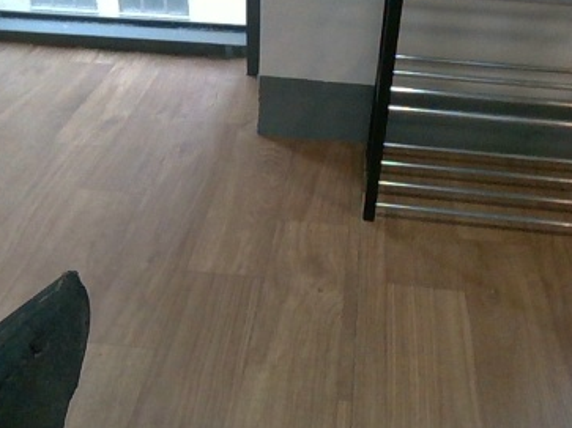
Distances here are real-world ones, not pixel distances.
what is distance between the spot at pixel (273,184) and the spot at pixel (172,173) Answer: 6.9 inches.
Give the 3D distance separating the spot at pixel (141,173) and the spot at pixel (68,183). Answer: 4.6 inches.
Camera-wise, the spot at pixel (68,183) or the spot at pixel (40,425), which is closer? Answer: The spot at pixel (40,425).
